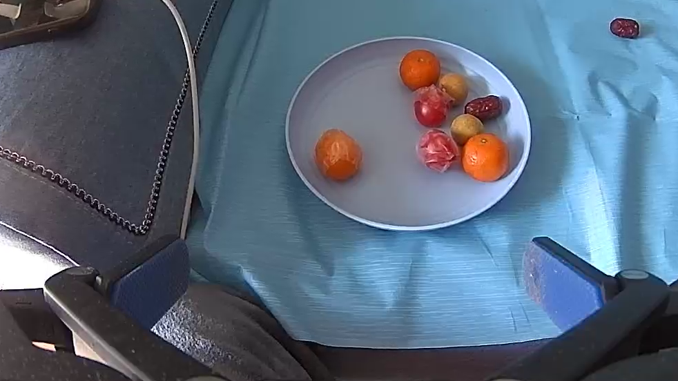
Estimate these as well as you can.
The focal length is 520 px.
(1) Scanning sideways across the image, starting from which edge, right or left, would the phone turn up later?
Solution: right
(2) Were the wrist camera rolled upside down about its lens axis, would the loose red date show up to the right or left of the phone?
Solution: left
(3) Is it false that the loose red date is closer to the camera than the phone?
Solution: yes
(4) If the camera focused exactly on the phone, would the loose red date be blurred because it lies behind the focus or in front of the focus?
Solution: behind the focus
